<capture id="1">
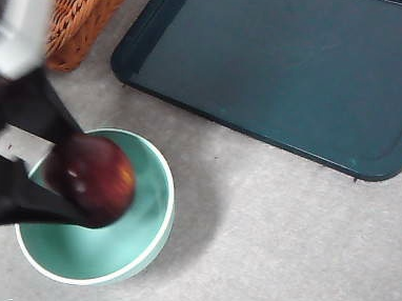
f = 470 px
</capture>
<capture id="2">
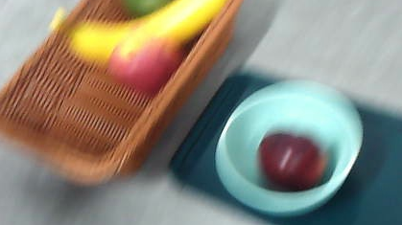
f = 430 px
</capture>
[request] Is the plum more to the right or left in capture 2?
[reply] right
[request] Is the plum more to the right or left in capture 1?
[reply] left
